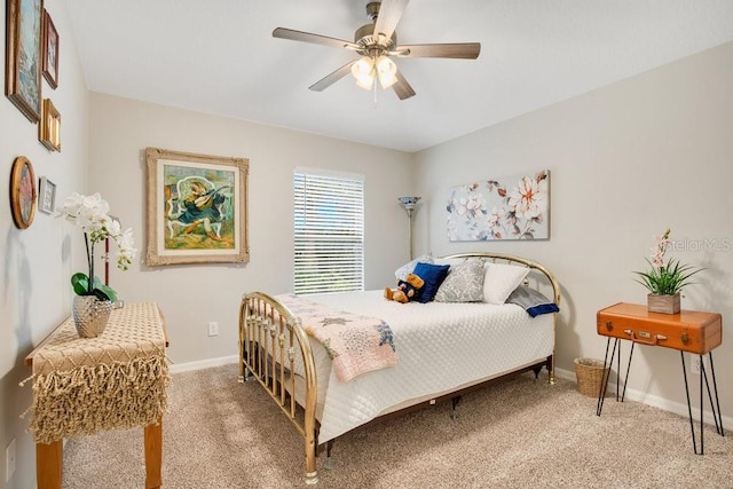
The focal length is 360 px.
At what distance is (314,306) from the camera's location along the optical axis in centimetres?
266

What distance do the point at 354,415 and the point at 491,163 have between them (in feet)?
9.74

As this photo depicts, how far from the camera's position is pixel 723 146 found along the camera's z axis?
232cm

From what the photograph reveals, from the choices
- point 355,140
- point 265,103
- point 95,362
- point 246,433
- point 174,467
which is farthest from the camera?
point 355,140

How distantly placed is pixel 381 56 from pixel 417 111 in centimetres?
146

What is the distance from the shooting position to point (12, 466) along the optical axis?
1255mm

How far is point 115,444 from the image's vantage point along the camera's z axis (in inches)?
82.7

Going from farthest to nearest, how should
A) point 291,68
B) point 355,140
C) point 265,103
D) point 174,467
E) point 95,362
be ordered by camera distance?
point 355,140 → point 265,103 → point 291,68 → point 174,467 → point 95,362

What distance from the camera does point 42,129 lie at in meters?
1.57

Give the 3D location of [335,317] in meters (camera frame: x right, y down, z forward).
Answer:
(-0.19, 0.45, 2.20)

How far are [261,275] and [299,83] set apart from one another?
76.6 inches

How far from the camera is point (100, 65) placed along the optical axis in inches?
104

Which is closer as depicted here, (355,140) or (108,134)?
(108,134)

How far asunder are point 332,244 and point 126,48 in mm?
2600

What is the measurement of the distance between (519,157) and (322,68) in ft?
6.83

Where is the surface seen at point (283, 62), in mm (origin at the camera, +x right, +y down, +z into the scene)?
(-604, -1325, 2596)

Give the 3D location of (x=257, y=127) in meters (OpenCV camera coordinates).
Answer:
(-1.15, -1.23, 3.75)

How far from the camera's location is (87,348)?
127cm

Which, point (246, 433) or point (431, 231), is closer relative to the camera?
point (246, 433)

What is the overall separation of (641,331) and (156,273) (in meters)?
3.80

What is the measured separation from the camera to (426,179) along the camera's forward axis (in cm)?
467

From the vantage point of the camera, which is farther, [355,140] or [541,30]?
[355,140]

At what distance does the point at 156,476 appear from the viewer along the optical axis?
1.45 meters
